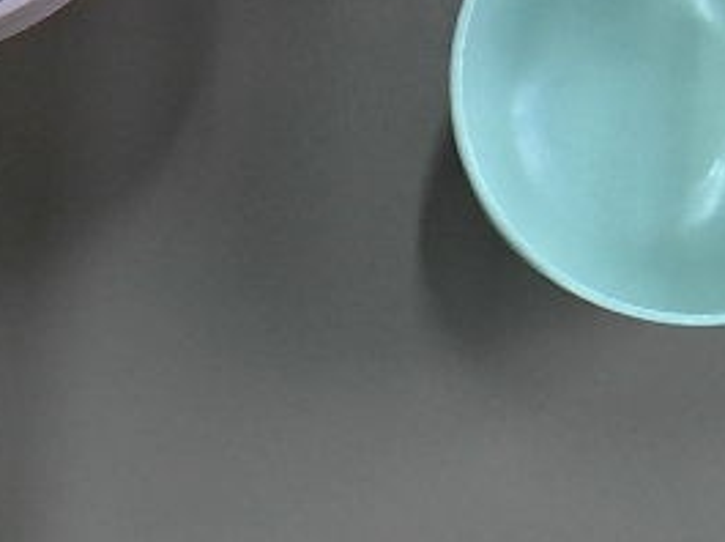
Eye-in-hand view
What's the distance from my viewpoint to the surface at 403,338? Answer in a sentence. The z-distance from the camera to the surface at 403,338 is 411 mm.
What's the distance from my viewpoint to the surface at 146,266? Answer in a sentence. The z-distance from the camera to the surface at 146,266 is 403 mm.
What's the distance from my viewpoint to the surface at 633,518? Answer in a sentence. The z-distance from the camera to the surface at 633,518 is 413 mm.
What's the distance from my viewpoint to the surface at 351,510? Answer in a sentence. The z-distance from the camera to the surface at 351,510 is 402 mm.
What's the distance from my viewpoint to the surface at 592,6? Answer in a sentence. The z-distance from the camera to the surface at 592,6 is 418 mm.
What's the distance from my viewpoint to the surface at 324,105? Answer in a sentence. The z-distance from the camera to the surface at 324,105 is 416 mm.
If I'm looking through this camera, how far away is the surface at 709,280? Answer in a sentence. The camera is separated from the surface at 709,280 by 394 mm.
